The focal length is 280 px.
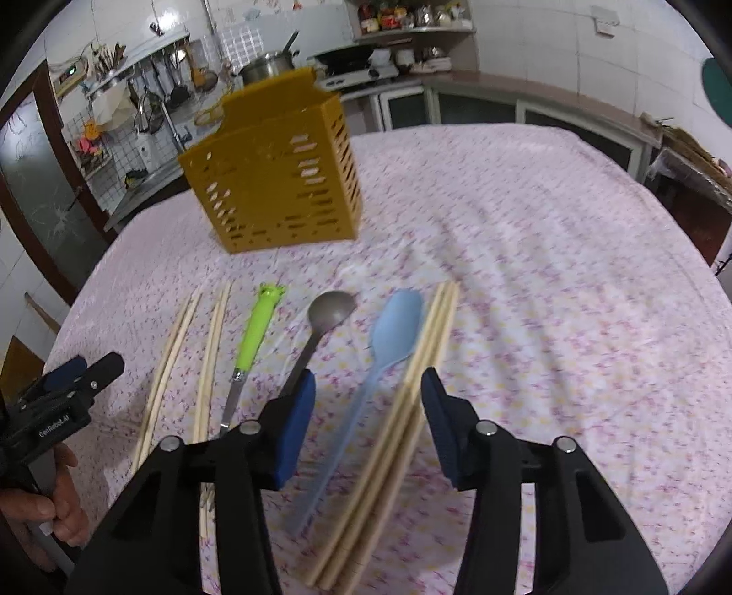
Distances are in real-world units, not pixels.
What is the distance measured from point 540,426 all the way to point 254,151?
0.954 feet

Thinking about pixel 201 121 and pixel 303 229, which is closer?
pixel 303 229

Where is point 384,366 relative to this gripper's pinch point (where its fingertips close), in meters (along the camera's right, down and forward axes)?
(0.010, 0.006, 0.048)

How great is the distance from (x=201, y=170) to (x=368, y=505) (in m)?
0.297

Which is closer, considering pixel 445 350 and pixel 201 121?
pixel 445 350

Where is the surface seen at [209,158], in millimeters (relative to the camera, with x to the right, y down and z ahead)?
(-145, -131, 204)

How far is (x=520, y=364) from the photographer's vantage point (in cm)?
15.8

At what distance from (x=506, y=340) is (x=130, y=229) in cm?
73.6

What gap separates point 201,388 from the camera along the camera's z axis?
7.35 inches

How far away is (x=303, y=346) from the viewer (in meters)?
0.199

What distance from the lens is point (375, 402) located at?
0.163 meters

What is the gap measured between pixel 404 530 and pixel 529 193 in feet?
1.116

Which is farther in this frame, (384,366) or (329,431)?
(384,366)

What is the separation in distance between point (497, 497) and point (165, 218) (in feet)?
1.999

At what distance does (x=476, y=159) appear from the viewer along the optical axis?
342 millimetres

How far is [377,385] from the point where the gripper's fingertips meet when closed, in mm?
44

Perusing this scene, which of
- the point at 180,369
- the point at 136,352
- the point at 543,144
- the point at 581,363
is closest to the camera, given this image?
the point at 581,363

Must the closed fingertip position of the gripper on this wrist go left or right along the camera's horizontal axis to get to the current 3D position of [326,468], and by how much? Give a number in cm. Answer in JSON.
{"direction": "left", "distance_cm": 2.5}

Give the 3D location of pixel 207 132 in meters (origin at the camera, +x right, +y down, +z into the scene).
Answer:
(-0.833, -0.877, 1.100)

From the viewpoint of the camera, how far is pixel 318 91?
0.220m

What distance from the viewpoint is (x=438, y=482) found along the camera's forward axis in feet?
0.406

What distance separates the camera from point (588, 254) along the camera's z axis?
20.1 centimetres

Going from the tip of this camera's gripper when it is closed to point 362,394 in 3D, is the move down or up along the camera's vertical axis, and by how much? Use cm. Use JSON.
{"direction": "down", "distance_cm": 2.1}

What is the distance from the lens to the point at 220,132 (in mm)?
243

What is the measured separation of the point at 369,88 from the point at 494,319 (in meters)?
1.236

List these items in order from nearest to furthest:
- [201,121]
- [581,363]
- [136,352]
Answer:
1. [581,363]
2. [136,352]
3. [201,121]

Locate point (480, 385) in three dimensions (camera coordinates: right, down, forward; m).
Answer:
(0.068, 0.051, 0.156)
